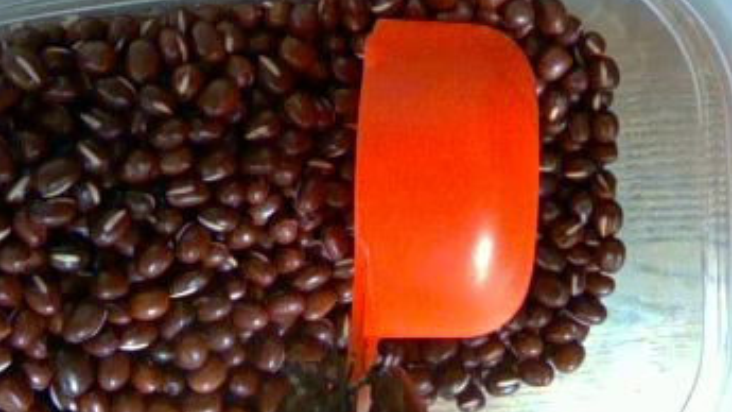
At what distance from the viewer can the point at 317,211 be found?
0.125 metres

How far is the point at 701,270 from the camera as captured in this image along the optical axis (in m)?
0.187

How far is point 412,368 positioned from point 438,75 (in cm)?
6.7

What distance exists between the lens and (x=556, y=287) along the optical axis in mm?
147

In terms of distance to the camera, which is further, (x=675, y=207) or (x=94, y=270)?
(x=675, y=207)

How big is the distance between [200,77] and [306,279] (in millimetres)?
42

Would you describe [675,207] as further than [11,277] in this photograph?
Yes

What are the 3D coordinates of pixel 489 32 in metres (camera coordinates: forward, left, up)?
(0.117, -0.021, 0.030)

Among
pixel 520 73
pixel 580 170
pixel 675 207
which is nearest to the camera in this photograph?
pixel 520 73

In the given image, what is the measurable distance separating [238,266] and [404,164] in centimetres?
4.0

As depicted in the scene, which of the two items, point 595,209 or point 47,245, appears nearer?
point 47,245

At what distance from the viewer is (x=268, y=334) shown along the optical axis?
5.31 inches

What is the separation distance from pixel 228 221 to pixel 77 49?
1.55 inches

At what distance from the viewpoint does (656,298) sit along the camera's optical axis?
0.190m

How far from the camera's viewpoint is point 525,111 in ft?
0.370

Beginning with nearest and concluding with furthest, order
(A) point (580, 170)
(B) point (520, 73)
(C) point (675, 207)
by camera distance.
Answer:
1. (B) point (520, 73)
2. (A) point (580, 170)
3. (C) point (675, 207)

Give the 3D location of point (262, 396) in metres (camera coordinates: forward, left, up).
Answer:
(0.138, 0.020, -0.037)

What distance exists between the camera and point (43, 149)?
0.376 feet

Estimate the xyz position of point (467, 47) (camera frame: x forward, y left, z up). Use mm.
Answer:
(115, -17, 27)

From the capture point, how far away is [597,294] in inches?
5.98

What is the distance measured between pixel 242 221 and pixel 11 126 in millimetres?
42

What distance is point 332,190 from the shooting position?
0.126 metres

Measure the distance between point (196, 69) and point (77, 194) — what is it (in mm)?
29
